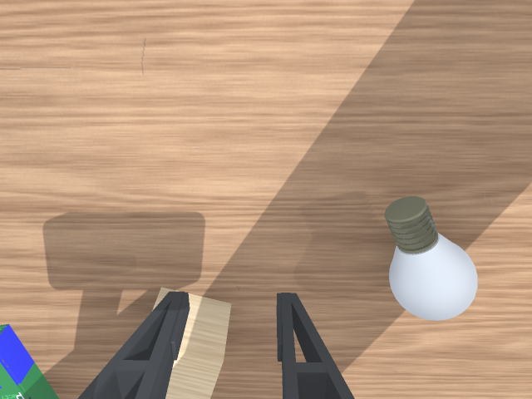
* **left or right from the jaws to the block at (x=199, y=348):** left
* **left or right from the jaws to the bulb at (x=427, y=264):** right
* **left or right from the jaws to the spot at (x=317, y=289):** right
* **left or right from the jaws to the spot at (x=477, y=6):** right
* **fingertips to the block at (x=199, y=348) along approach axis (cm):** 1
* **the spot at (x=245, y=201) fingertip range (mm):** 40
